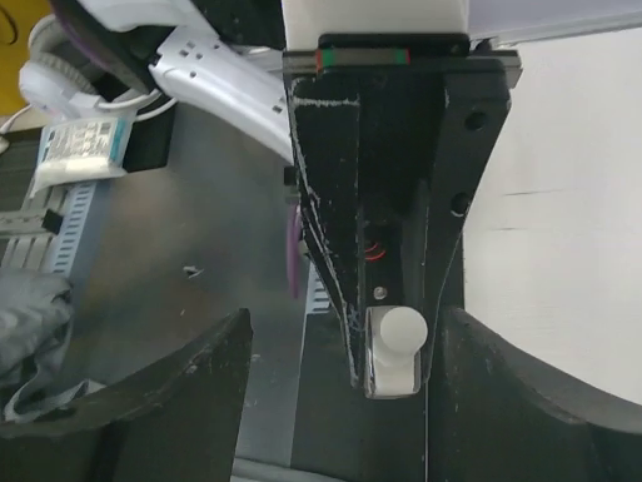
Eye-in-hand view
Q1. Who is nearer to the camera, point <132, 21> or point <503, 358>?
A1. That would be point <503, 358>.

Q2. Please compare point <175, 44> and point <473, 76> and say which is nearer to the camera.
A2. Point <473, 76>, it seems.

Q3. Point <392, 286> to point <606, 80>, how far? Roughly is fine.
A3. About 19 inches.

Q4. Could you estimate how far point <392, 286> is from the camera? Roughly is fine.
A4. 8 inches from the camera.

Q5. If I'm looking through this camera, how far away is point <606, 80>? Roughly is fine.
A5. 21 inches, roughly.

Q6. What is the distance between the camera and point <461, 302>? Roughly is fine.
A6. Point <461, 302> sits about 19 inches away.

